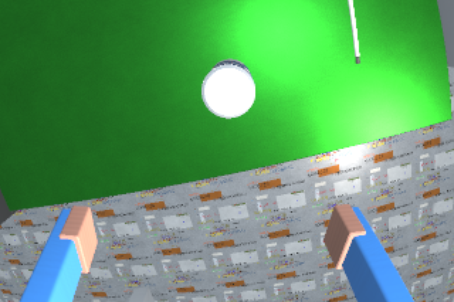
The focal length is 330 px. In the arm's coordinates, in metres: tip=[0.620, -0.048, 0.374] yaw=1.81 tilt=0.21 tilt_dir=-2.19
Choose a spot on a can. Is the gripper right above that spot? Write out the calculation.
Can: pixel (229, 90)
Spot straight below the gripper: (230, 98)
Gap right in the image ≈ -0.002 m
Gap up in the image ≈ 0.011 m
Image right, in the arm's axes = (cos(yaw), sin(yaw)) = (cos(1.81), sin(1.81)) = (-0.237, 0.972)
Image up, in the arm's axes = (-sin(yaw), cos(yaw)) = (-0.972, -0.237)
Move = gap right × image right + gap up × image up = -0.002 × (-0.237, 0.972) + 0.011 × (-0.972, -0.237) = (-0.010, -0.005) m
New position = tip + move = (0.620, -0.048) + (-0.010, -0.005) = (0.610, -0.053) m
Length of the move = √((-0.010)² + (-0.005)²) = 0.011 m
Lined up (within 0.02 m)? 0.011 < 0.02, so yes
